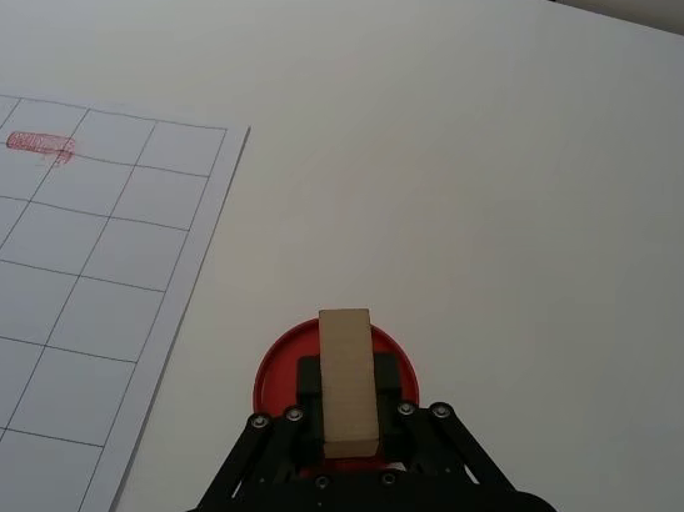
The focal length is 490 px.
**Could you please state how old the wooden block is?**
The age of the wooden block cannot be determined from the photograph.

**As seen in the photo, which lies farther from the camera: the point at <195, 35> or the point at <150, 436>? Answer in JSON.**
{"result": "point at <195, 35>"}

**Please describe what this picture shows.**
The picture shows a black gripper holding a wooden block above a round red object on a white surface, with a sheet of gridded paper bearing a red mark to the left.

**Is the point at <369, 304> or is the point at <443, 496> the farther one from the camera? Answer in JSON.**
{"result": "point at <369, 304>"}

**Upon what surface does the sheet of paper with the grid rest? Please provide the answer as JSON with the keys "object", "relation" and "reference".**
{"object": "sheet of paper with a grid", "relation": "on", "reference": "white table"}

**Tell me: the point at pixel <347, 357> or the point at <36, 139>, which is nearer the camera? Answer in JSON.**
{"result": "point at pixel <347, 357>"}

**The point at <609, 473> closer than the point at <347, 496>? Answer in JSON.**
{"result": false}

